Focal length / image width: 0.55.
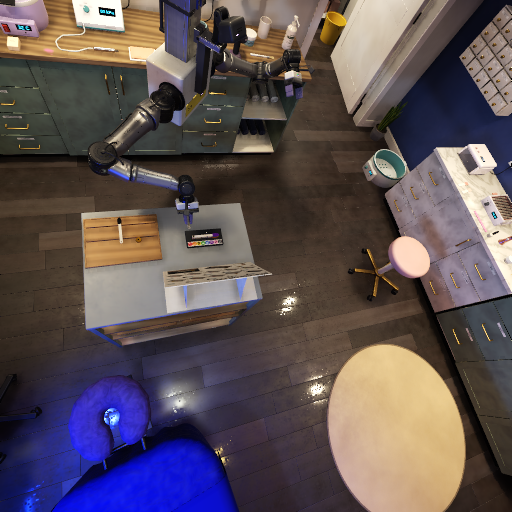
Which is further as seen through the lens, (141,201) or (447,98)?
(447,98)

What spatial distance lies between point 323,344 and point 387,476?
3.189 feet

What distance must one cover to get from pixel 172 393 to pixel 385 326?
5.866 ft

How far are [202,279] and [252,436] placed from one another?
4.488 ft

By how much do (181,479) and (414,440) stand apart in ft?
6.12

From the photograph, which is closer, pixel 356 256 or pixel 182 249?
pixel 182 249

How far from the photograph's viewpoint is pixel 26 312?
1870mm

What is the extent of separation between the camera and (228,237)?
1.50m

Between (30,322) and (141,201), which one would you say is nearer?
(30,322)

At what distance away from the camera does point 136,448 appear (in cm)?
139.5

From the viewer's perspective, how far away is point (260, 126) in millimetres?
2780

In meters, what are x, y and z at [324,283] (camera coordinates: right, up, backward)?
(0.590, -0.237, -2.515)

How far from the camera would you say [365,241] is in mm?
2802

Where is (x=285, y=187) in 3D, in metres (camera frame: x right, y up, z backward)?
(0.282, 0.656, -2.796)

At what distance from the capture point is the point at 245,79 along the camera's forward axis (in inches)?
78.01

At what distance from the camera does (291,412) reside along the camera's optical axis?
205.6cm

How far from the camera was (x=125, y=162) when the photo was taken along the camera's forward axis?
1.13 meters

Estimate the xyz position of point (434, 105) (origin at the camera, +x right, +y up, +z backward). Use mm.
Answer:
(1736, 1464, -2841)

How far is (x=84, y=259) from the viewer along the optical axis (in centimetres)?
127.9

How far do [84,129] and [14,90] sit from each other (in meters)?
0.41

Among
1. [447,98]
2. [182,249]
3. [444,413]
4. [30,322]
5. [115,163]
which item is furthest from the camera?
[447,98]

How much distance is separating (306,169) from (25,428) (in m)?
2.90

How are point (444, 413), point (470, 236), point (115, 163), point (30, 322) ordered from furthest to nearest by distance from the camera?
point (444, 413), point (470, 236), point (30, 322), point (115, 163)
